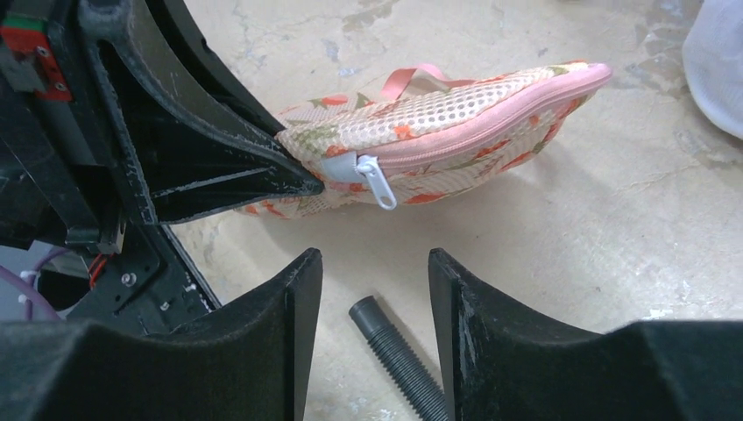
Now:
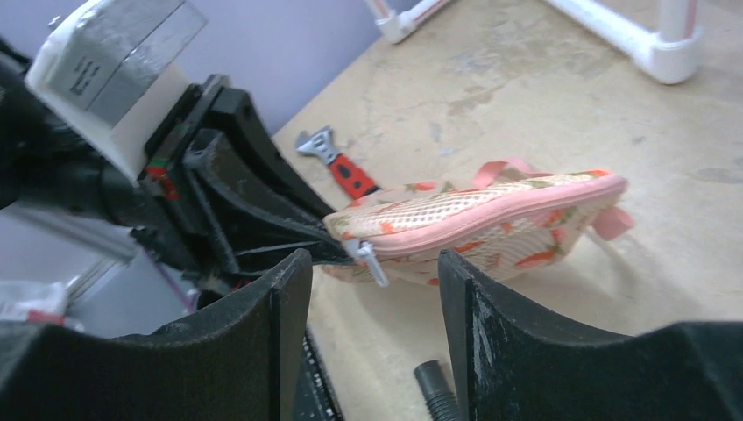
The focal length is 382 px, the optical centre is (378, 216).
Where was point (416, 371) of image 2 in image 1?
[351, 311]
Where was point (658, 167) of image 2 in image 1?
hidden
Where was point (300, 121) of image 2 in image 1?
hidden
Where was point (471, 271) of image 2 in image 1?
on the gripper
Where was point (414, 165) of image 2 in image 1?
[312, 89]
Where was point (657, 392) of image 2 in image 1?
on the gripper
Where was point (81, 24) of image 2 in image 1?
moved
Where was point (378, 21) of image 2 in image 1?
out of view
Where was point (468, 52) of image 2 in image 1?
out of view
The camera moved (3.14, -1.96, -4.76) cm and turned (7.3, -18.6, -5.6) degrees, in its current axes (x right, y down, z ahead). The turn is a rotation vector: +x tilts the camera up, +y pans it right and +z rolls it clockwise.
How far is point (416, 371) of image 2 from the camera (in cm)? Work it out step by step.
In image 1: (351, 311)
Lens distortion: small
Without the rotation = (351, 311) rotated by (-7.3, 18.6, 5.6) degrees = (466, 371)
Shift in x = 466 - 416 = 50 px
Pixels from centre = 466 - 378 = 88 px
Depth = (focal length · move right - pixels from centre · move ahead) / shift = (382 · 3.14 - 88 · (-4.76)) / 50 = (1199.48 - (-418.88)) / 50 = 1618.36 / 50 = 32.4 cm
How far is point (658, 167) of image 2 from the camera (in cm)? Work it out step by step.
In image 1: hidden, so can't triangulate
Estimated depth ≈ 31.6 cm
